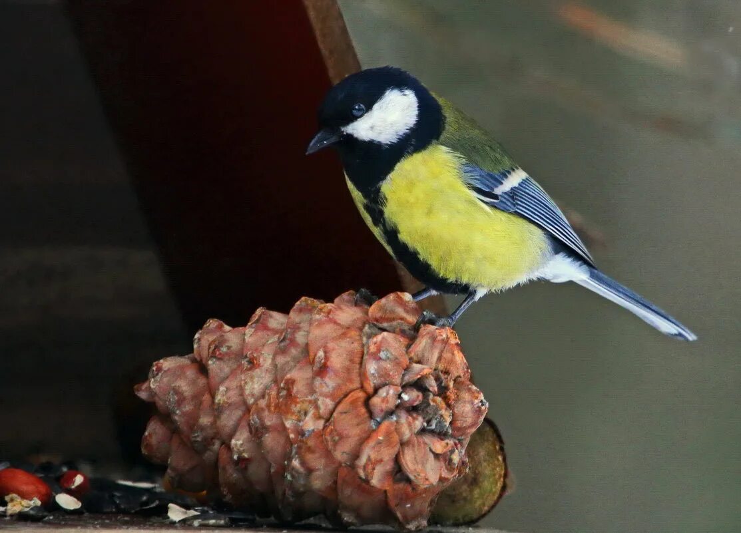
I need the width of the bird @ 454,199.
A: 2.6 inches
B: 1.7 inches
C: 4.0 inches
B: 1.7 inches

How far is the bird @ 454,199 from me, looking through this camera?
A: 7.6 inches
B: 14.2 inches
B: 14.2 inches

The bird @ 454,199 — how long is it?
A: 5.0 inches
B: 1.4 inches
C: 2.6 inches
A: 5.0 inches

